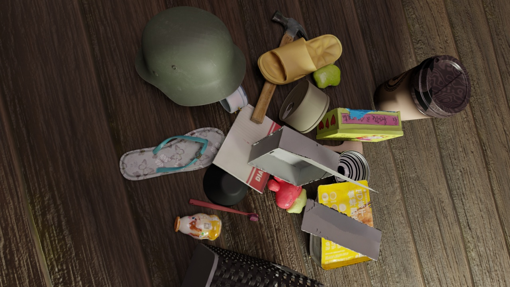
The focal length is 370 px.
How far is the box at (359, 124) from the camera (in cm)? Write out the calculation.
Edge pixels: (316, 126), (403, 130)
Physical span ≈ 24.8 cm
Span in pixels = sqrt((403 - 316)^2 + (130 - 126)^2) = 87 px
Depth = focal length * physical span / span in pixels = 370 * 24.8 / 87 = 105.5 cm
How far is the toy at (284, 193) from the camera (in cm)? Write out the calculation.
Edge pixels: (267, 186), (306, 200)
Physical span ≈ 11.4 cm
Span in pixels = sqrt((306 - 267)^2 + (200 - 186)^2) = 41 px
Depth = focal length * physical span / span in pixels = 370 * 11.4 / 41 = 102.9 cm
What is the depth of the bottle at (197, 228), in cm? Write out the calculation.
Edge pixels: (174, 223), (221, 229)
Physical span ≈ 11.5 cm
Span in pixels = sqrt((221 - 174)^2 + (229 - 223)^2) = 47 px
Depth = focal length * physical span / span in pixels = 370 * 11.5 / 47 = 90.5 cm
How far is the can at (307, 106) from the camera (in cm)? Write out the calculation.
Edge pixels: (319, 89), (291, 126)
Physical span ≈ 12.8 cm
Span in pixels = sqrt((319 - 291)^2 + (126 - 89)^2) = 46 px
Depth = focal length * physical span / span in pixels = 370 * 12.8 / 46 = 103.0 cm
